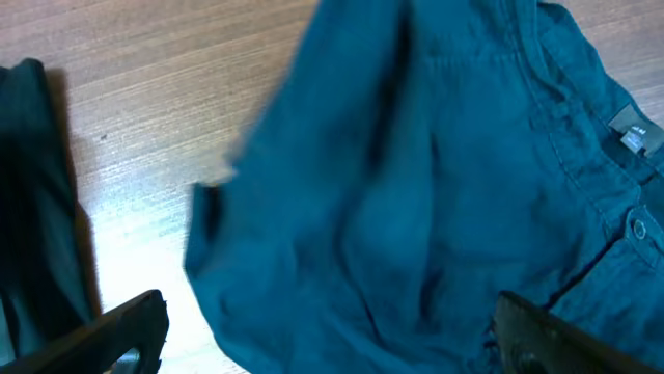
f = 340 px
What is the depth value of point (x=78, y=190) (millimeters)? 258 millimeters
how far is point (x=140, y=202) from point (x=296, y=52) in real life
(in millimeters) 173 millimeters
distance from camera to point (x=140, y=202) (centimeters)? 25.9 centimeters
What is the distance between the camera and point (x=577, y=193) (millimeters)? 270 millimeters
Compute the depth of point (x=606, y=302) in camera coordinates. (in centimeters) 25.5 centimeters
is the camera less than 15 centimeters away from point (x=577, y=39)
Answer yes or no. no
